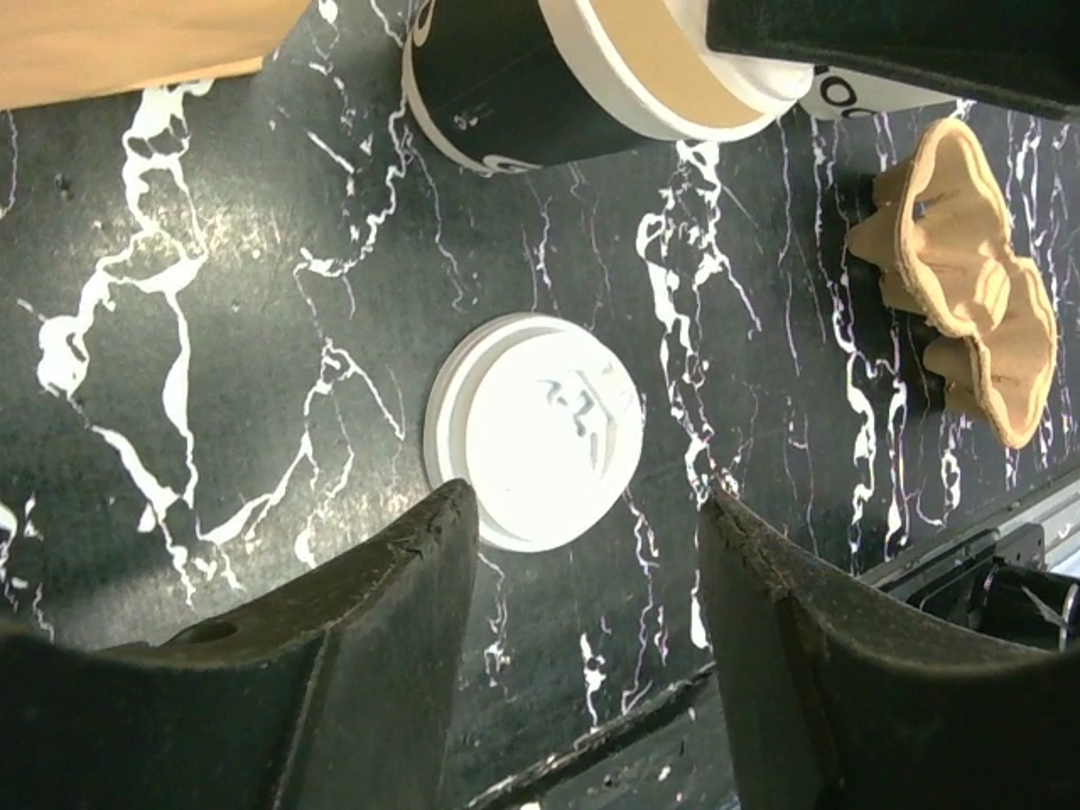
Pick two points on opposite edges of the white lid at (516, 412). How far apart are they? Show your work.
Actual size ~ 8.7 cm
Edge pixels: (457, 349), (608, 510)
Size in pixels = sqrt((608 - 457)**2 + (510 - 349)**2) = 221 px
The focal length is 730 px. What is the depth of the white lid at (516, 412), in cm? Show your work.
Distance from the camera = focal length * actual size / size in pixels = 730 * 8.7 / 221 = 28.7 cm
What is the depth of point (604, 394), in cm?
28.3
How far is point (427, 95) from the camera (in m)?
0.237
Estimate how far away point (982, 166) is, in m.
0.412
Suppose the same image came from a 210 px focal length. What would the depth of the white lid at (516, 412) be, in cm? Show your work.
Distance from the camera = focal length * actual size / size in pixels = 210 * 8.7 / 221 = 8.3 cm
